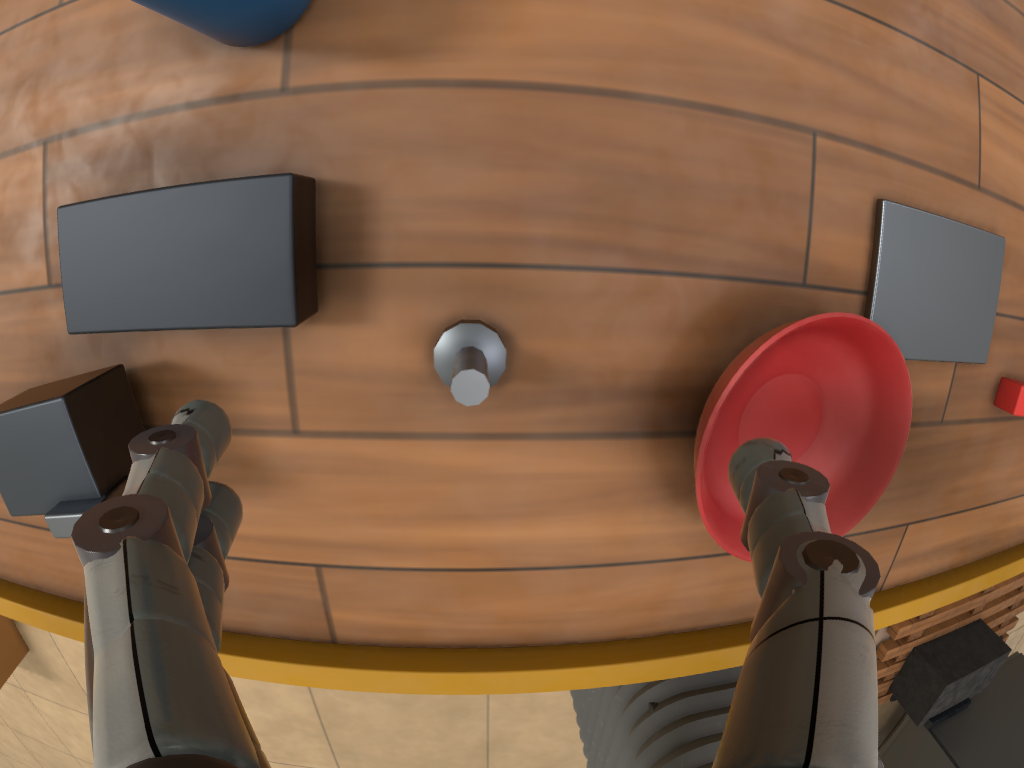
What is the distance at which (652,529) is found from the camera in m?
0.30

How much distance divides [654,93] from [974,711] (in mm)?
2978

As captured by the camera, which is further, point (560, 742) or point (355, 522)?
point (560, 742)

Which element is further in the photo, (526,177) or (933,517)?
(933,517)

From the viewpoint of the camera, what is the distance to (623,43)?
0.713 feet

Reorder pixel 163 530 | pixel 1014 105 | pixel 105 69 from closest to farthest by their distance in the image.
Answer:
pixel 163 530 < pixel 105 69 < pixel 1014 105

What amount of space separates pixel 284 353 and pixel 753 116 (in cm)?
27.8

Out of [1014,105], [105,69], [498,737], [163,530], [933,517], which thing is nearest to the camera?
[163,530]

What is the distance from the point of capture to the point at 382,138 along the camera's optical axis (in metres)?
0.23

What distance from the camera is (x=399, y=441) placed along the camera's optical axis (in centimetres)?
27.4

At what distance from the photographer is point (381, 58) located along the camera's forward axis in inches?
8.34

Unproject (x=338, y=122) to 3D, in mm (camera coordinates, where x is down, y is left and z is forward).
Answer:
(-126, 84, 220)

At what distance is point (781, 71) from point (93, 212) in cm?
36.4

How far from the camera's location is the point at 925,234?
0.822ft

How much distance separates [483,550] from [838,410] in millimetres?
235

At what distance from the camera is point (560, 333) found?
0.861 feet

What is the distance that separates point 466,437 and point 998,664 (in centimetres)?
287.1

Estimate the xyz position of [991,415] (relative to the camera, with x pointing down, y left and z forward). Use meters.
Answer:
(0.027, -0.408, 0.311)

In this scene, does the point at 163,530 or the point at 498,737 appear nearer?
the point at 163,530

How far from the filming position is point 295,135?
220 mm

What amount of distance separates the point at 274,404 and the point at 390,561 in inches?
4.59

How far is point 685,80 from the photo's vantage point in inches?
8.86

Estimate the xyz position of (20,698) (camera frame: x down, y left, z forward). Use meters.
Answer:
(1.662, 2.597, 1.501)
